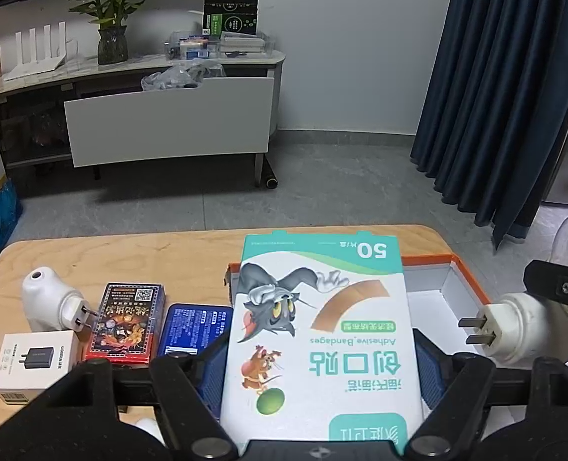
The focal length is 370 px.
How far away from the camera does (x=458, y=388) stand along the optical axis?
7.7cm

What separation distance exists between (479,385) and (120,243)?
0.419m

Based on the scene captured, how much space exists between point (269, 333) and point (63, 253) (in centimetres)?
36.9

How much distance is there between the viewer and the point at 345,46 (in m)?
1.412

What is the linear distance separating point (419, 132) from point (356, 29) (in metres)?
0.538

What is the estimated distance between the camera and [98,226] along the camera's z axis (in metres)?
1.081

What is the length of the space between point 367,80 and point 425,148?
0.395m

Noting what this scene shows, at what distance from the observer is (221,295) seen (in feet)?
1.187

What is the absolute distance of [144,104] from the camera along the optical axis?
0.946 metres

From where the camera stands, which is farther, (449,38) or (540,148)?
(449,38)

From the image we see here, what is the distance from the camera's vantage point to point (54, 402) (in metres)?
0.068

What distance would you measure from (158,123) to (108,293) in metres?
0.785

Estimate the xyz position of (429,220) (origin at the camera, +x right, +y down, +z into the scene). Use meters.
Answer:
(0.512, -0.039, 1.250)

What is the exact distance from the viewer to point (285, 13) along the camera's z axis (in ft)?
4.227

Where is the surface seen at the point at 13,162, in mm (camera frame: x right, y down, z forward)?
(-947, -248, 1027)

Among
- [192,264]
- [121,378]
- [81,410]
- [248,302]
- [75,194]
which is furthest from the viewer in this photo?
[75,194]

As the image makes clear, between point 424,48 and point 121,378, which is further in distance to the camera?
point 424,48

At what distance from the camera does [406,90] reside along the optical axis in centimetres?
157.3

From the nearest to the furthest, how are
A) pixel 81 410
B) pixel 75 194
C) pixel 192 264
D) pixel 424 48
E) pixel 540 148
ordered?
1. pixel 81 410
2. pixel 192 264
3. pixel 540 148
4. pixel 75 194
5. pixel 424 48

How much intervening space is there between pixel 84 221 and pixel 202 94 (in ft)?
1.821

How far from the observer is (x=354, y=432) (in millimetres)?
105

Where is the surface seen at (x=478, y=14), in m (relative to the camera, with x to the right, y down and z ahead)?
(0.689, -0.819, 1.068)

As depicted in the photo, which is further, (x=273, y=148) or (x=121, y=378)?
(x=273, y=148)
